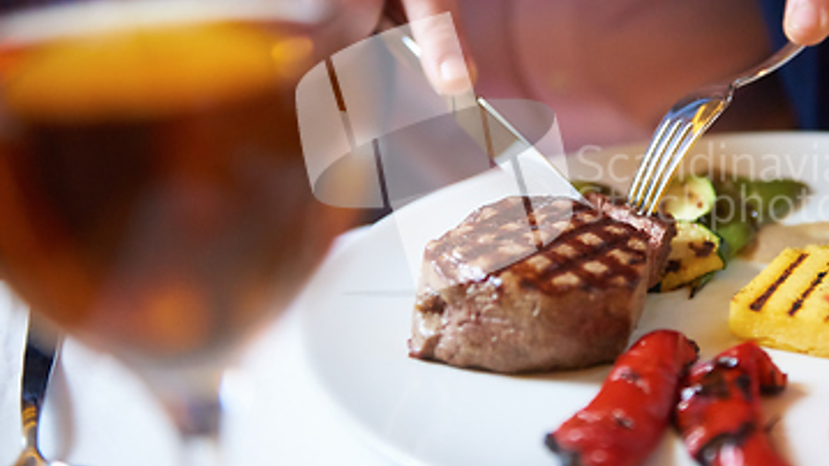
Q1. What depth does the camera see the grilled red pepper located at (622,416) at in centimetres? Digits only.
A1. 34.6

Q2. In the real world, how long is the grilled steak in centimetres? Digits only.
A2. 9.2

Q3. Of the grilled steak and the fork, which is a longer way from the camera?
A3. fork

